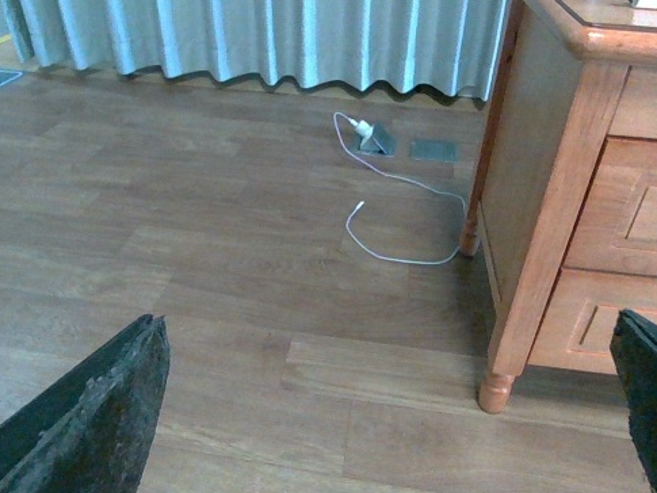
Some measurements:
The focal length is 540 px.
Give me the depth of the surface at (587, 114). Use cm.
46.6

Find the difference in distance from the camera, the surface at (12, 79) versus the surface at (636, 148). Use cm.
122.1

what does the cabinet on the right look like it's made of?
reddish-brown wood

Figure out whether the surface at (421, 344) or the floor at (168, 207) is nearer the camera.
surface at (421, 344)

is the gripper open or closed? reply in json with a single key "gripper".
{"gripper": "open"}

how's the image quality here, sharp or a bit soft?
a bit soft and grainy

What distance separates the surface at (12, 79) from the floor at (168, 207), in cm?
99.3

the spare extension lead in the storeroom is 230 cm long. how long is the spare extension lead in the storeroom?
the spare extension lead is 230 cm long.

